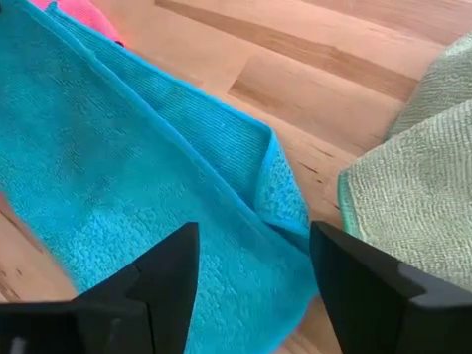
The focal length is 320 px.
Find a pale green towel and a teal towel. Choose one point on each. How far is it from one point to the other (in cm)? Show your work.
Pale green towel: at (438, 193), depth ≈ 14.3 cm
Teal towel: at (120, 157), depth ≈ 24.0 cm
Offset in the image plane ≈ 17.6 cm
Depth offset = 24.0 − 14.3 = 9.7 cm
Distance = √(offset in the image plane² + depth offset²) = √(17.6² + 9.7²) = 20.1 cm
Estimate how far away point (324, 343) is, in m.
0.18
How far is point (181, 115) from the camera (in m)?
0.23
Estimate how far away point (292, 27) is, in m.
0.23
